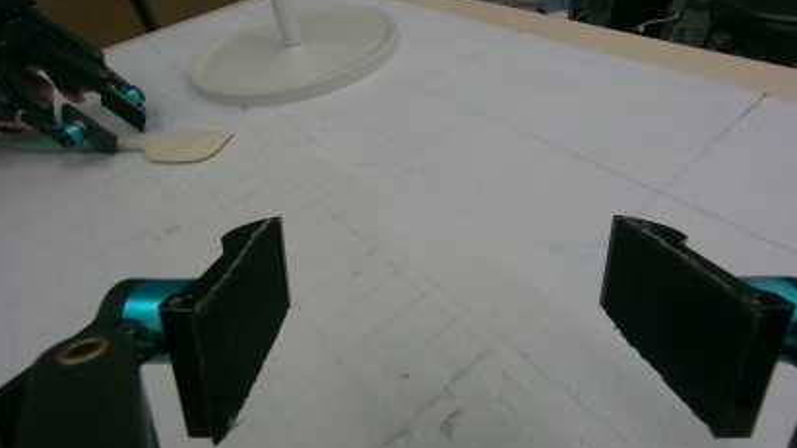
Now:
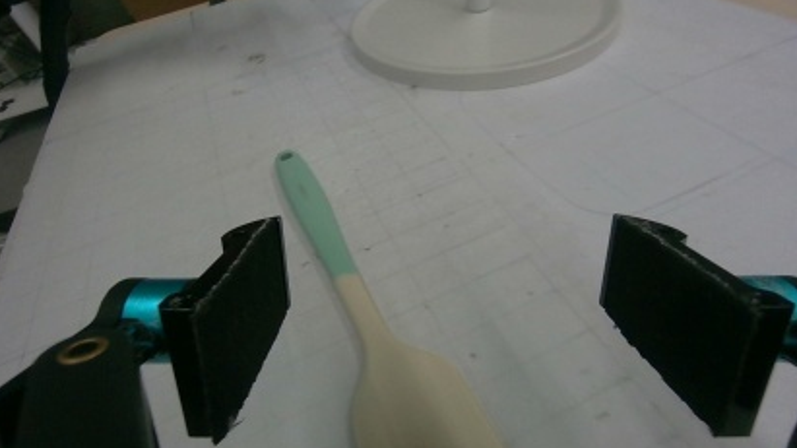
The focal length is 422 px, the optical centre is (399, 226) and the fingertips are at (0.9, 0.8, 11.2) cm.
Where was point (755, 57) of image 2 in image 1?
[481, 54]
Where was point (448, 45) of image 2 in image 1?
[269, 72]
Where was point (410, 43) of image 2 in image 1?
[239, 75]
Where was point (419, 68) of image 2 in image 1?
[247, 92]
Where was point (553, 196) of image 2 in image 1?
[339, 161]
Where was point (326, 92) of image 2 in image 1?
[173, 122]
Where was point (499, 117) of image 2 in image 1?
[307, 117]
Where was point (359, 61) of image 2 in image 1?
[200, 95]
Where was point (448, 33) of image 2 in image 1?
[270, 64]
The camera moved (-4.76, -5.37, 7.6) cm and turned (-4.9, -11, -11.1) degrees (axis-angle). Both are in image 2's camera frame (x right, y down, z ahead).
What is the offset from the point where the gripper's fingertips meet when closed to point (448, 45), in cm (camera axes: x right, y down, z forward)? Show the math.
Same point in image 1: (269, 72)
Lens distortion: small
Without the rotation = (269, 72) rotated by (4.9, 11, 11.1) degrees = (385, 21)
Parallax in x = 385 - 448 = -63 px
Pixels from centre = 385 - 399 = -14 px
Depth = (focal length * move right - pixels from centre * move ahead) / parallax = (422 * (-4.76) - (-14) * 7.6) / (-63) = (-2008.72 - (-106.4)) / (-63) = -1902.32 / (-63) = 30.2 cm
Right of the camera = (x - centre x) * depth / focal length = (448 - 399) * 30.2 / 422 = 3.5 cm
Down from the camera = (y - centre y) * depth / focal length = (45 - 226) * 30.2 / 422 = -13.0 cm
From the fingertips = (right, down, depth) - fingertips = (3.5, -13.0, 30.2) - (0.9, 0.8, 11.2) = (2.6, -13.8, 19.0) cm
Between the fingers? no
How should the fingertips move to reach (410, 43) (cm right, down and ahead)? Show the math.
Same point in image 1: (239, 75)
Lens distortion: small
Without the rotation = (239, 75) rotated by (4.9, 11, 11.1) degrees = (356, 21)
Parallax in x = 356 - 410 = -54 px
Pixels from centre = 356 - 399 = -43 px
Depth = (focal length * move right - pixels from centre * move ahead) / parallax = (422 * (-4.76) - (-43) * 7.6) / (-54) = (-2008.72 - (-326.8)) / (-54) = -1681.92 / (-54) = 31.1 cm
Right of the camera = (x - centre x) * depth / focal length = (410 - 399) * 31.1 / 422 = 0.8 cm
Down from the camera = (y - centre y) * depth / focal length = (43 - 226) * 31.1 / 422 = -13.5 cm
From the fingertips = (right, down, depth) - fingertips = (0.8, -13.5, 31.1) - (0.9, 0.8, 11.2) = (-0.1, -14.3, 19.9) cm
Between the fingers? no
